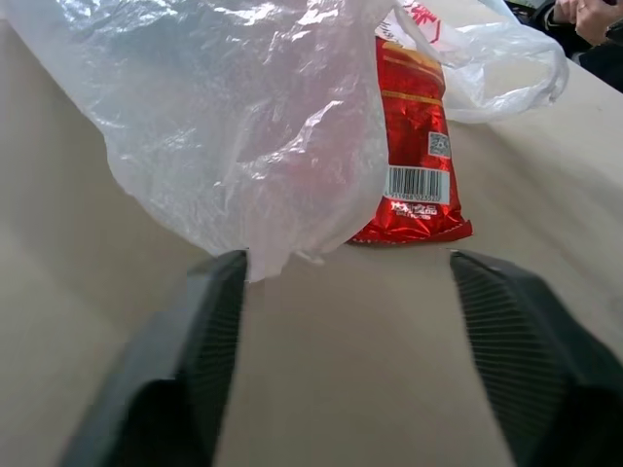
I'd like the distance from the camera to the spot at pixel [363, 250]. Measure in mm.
175 millimetres.
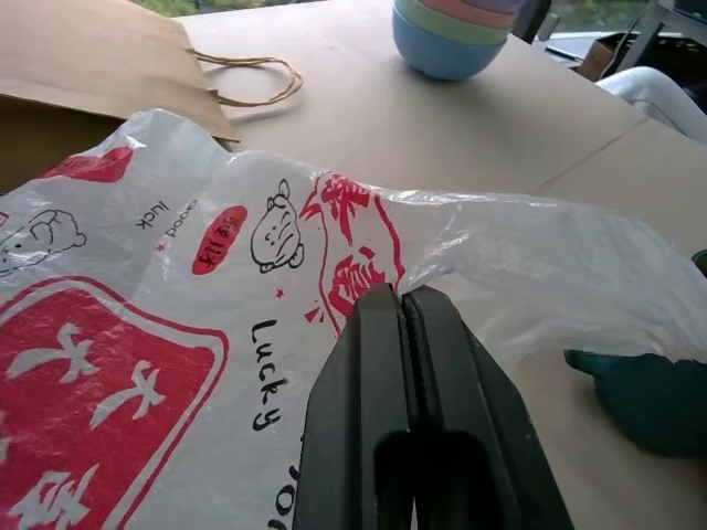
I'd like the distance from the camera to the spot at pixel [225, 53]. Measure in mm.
403 millimetres.
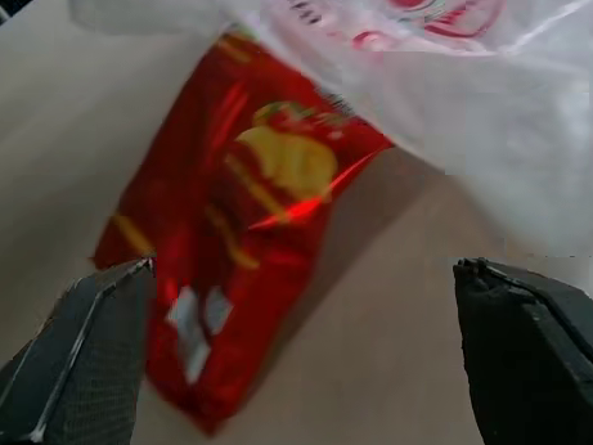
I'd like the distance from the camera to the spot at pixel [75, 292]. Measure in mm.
75 millimetres.
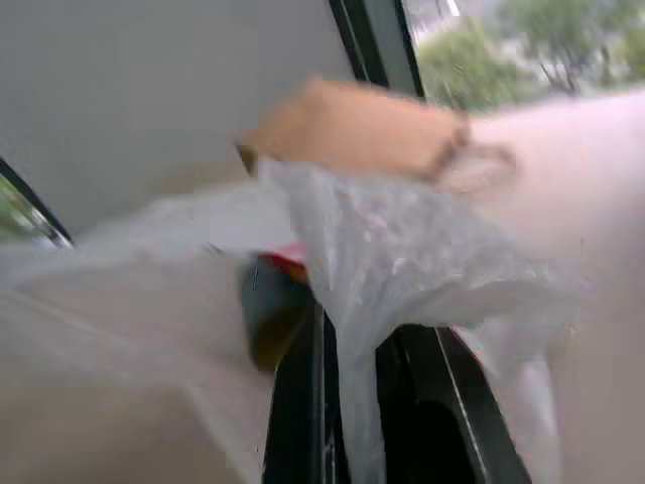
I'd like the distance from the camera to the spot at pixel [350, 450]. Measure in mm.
60 millimetres.
